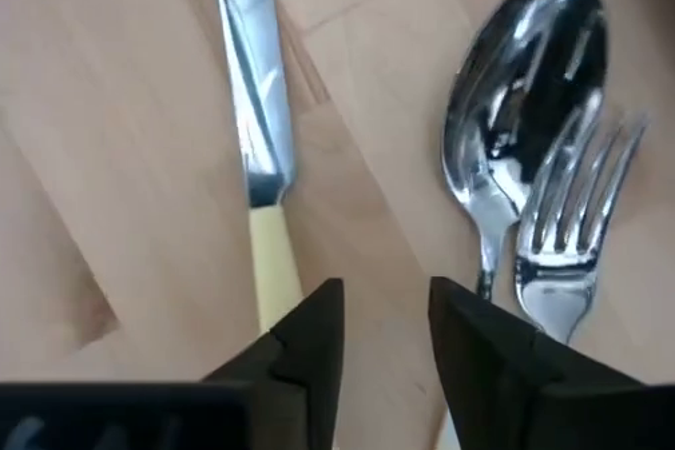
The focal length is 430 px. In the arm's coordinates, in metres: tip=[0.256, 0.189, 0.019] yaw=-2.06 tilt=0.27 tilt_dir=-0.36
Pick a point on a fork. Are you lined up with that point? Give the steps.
Fork: at (562, 230)
Where the gripper would land: (381, 272)
Offset right in the picture ≈ 0.052 m
Offset up in the picture ≈ 0.014 m
Picture right, in the arm's axes = (cos(yaw), sin(yaw)) = (cos(-2.06), sin(-2.06)) = (-0.470, -0.883)
Picture up, in the arm's axes = (-sin(yaw), cos(yaw)) = (0.883, -0.470)
Move = offset right × picture right + offset up × picture up = 0.052 × (-0.470, -0.883) + 0.014 × (0.883, -0.470) = (-0.012, -0.052) m
Target = tip + move = (0.256, 0.189) + (-0.012, -0.052) = (0.244, 0.137) m
Distance to move = √((-0.012)² + (-0.052)²) = 0.053 m
Lined up (within 0.02 m)? 0.053 ≥ 0.02, so no
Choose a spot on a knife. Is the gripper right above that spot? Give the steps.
Knife: at (255, 68)
Where the gripper would land: (381, 272)
Offset right in the picture ≈ -0.037 m
Offset up in the picture ≈ 0.061 m
Picture right, in the arm's axes = (cos(yaw), sin(yaw)) = (cos(-2.06), sin(-2.06)) = (-0.470, -0.883)
Picture up, in the arm's axes = (-sin(yaw), cos(yaw)) = (0.883, -0.470)
Move = offset right × picture right + offset up × picture up = -0.037 × (-0.470, -0.883) + 0.061 × (0.883, -0.470) = (0.071, 0.004) m
Target = tip + move = (0.256, 0.189) + (0.071, 0.004) = (0.327, 0.193) m
Distance to move = √(0.071² + 0.004²) = 0.071 m
Lined up (within 0.02 m)? 0.071 ≥ 0.02, so no
